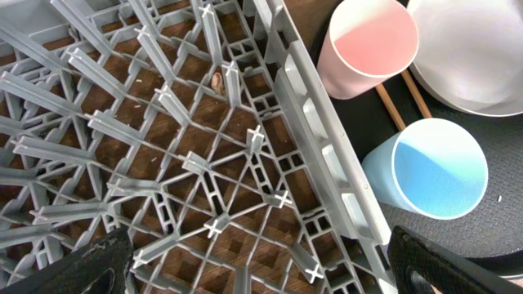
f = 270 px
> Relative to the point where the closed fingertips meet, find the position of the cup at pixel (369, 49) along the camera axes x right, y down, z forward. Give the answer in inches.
(4.3, -5.2, 6.7)
